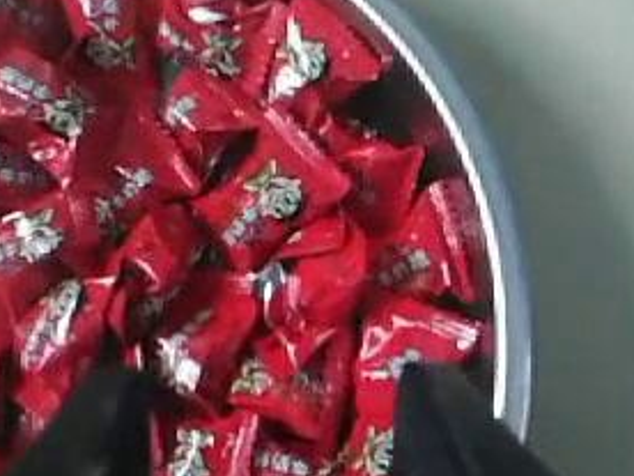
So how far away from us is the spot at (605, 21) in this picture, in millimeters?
Close to 288 millimeters.
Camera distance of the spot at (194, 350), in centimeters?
27.9 centimeters.
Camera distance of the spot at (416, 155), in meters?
0.274 meters or so.
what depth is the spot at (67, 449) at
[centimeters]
The depth is 9.6 centimeters.
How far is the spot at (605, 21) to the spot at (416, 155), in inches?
Roughly 2.4 inches.
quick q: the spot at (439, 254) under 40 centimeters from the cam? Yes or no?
yes
